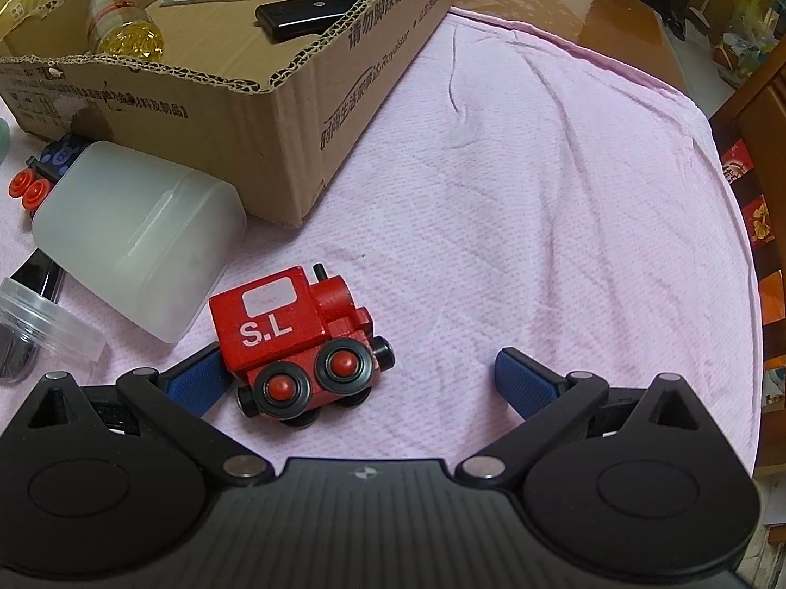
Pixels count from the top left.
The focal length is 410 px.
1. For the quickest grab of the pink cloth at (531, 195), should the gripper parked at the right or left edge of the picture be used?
right
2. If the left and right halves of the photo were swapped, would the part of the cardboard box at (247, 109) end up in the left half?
no
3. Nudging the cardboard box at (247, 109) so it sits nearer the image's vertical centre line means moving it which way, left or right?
right
